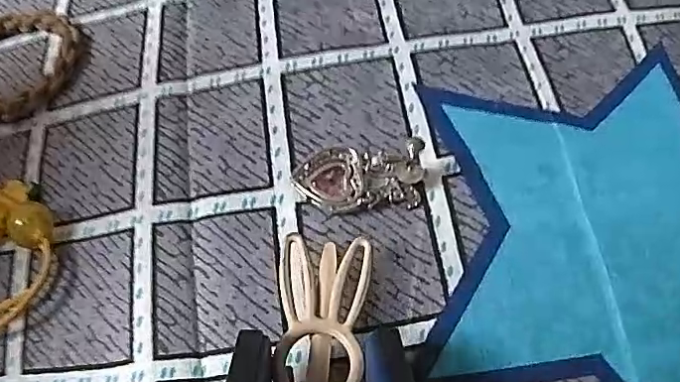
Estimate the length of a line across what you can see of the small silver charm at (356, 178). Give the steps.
Real size ≈ 3.3 cm
Endpoints: (294, 184), (423, 172)
Apparent size = √((423 − 294)² + (184 − 172)²) = 130 px
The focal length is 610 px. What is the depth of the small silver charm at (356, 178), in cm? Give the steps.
Depth = focal length × real size ÷ apparent size = 610 × 3.3 ÷ 130 = 15.5 cm
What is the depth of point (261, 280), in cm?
15.1
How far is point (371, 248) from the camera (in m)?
0.144
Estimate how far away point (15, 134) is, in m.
0.185
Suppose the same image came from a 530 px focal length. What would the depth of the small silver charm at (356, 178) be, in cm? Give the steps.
Depth = focal length × real size ÷ apparent size = 530 × 3.3 ÷ 130 = 13.5 cm
